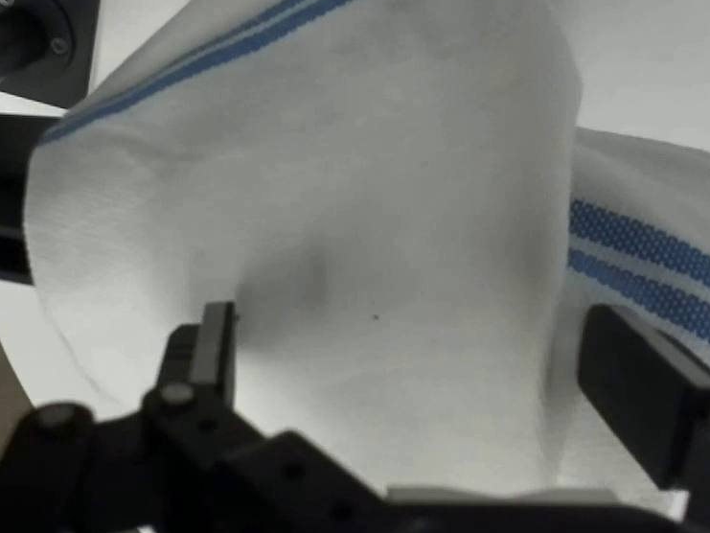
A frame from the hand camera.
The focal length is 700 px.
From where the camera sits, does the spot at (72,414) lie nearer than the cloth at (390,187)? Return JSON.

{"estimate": true}

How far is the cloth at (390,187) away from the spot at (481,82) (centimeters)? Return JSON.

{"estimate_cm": 3.1}

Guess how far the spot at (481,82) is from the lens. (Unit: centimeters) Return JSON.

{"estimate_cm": 16.2}

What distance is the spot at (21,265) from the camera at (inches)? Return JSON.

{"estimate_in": 7.1}

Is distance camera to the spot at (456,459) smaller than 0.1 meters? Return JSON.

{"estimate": false}

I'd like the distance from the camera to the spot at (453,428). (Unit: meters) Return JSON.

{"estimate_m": 0.161}

